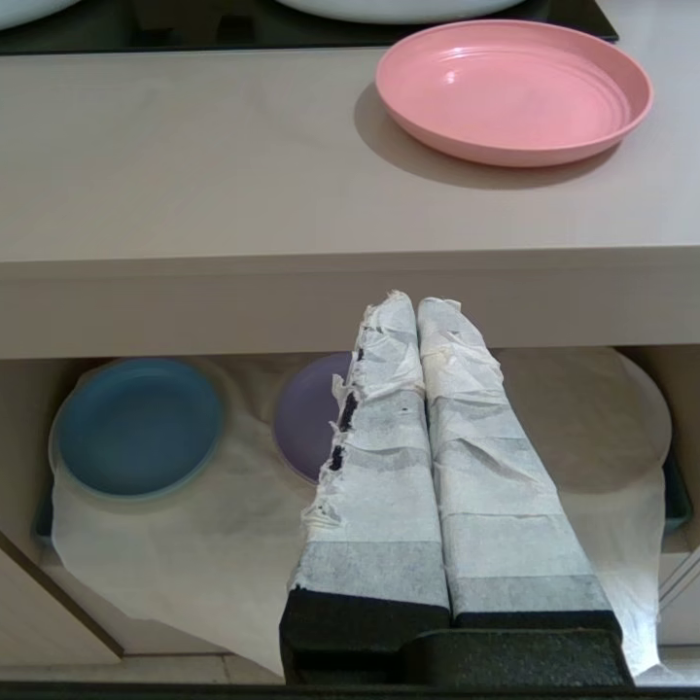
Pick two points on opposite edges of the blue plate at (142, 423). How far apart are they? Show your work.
Actual size ≈ 19.0 cm
Endpoints: (69, 472), (209, 379)
Size in pixels = √((209 − 69)² + (472 − 379)²) = 168 px
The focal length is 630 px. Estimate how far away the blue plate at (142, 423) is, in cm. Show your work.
Distance from the camera = focal length × actual size ÷ size in pixels = 630 × 19.0 ÷ 168 = 71.2 cm
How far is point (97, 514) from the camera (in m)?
0.697
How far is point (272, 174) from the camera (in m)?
0.419
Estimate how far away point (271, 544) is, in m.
0.708
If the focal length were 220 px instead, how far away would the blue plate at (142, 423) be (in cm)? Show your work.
Distance from the camera = focal length × actual size ÷ size in pixels = 220 × 19.0 ÷ 168 = 24.9 cm
